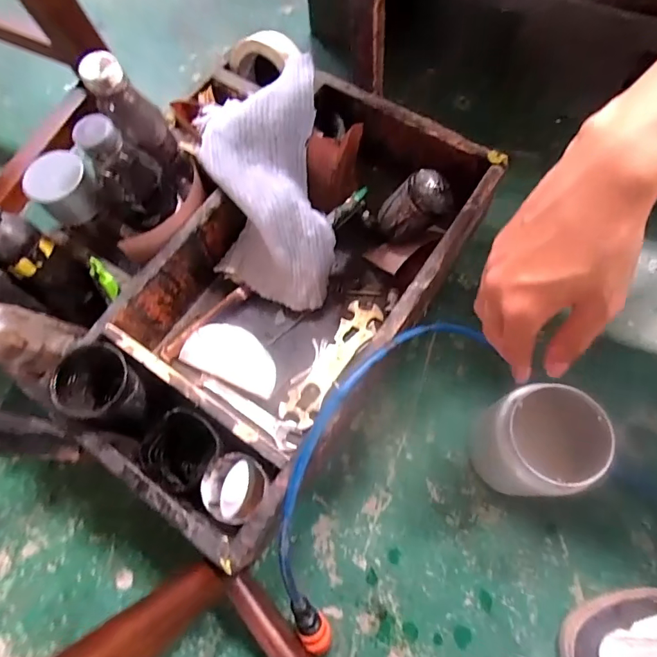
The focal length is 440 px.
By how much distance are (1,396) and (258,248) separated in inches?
14.12

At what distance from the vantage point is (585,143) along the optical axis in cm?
23.8

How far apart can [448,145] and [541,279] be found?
0.888 feet

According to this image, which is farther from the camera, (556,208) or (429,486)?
(429,486)

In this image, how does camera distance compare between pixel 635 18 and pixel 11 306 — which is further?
pixel 635 18

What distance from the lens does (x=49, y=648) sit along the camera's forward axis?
0.421 meters

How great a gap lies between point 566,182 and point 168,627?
1.102ft

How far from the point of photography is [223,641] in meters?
0.415

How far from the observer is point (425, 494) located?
1.494 ft

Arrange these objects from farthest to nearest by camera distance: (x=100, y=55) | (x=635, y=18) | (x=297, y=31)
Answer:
(x=297, y=31), (x=635, y=18), (x=100, y=55)

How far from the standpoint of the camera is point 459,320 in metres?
0.526

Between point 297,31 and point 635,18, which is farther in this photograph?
point 297,31

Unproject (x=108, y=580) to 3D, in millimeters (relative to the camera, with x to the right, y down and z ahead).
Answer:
(-220, 252, 438)

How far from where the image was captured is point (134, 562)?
17.61 inches

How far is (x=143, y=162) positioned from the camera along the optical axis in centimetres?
40.7

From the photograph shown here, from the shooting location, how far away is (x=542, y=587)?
420 mm

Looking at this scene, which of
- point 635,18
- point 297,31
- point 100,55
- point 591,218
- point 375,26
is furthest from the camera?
point 297,31

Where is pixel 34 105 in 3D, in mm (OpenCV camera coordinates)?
(-472, -358, 700)

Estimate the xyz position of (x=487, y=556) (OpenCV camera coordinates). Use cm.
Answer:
(15.7, 22.6, 43.2)

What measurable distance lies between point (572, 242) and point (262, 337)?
1.120ft

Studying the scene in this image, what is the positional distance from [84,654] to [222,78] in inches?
21.58

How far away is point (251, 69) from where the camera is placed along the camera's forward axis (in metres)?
0.553

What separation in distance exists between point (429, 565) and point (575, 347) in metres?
0.274
